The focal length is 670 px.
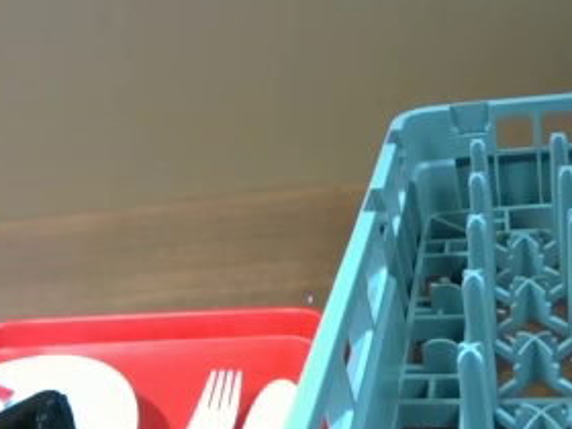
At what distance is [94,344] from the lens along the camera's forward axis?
485 mm

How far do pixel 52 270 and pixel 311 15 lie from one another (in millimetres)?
316

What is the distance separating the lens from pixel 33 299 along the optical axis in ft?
1.890

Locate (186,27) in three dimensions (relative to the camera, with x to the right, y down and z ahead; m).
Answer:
(-0.086, -0.167, 0.603)

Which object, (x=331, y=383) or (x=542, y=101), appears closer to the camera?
(x=331, y=383)

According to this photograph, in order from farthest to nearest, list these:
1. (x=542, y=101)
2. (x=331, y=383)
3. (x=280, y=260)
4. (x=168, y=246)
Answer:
(x=168, y=246), (x=280, y=260), (x=542, y=101), (x=331, y=383)

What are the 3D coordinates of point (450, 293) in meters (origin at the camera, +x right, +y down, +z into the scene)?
(0.100, 0.048, 0.395)

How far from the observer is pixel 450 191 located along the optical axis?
49.1 cm

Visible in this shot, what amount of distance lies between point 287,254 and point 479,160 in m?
0.181

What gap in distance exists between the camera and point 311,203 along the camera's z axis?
0.623 metres

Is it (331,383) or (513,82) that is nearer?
(331,383)

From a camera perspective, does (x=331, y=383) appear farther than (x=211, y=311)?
No

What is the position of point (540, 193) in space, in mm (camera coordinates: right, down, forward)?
(189, -16, 470)

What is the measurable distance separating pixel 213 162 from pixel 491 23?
0.292 metres

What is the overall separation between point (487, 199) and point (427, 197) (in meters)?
0.051

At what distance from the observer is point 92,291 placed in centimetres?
56.3

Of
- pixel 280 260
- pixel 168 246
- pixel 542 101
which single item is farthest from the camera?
pixel 168 246

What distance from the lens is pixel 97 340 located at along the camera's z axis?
0.485 meters

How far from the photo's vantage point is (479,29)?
21.41 inches

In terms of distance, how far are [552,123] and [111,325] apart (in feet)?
1.118

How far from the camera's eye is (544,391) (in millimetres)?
331

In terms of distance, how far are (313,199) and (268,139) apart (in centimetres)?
7.1

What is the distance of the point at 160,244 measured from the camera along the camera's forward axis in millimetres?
613
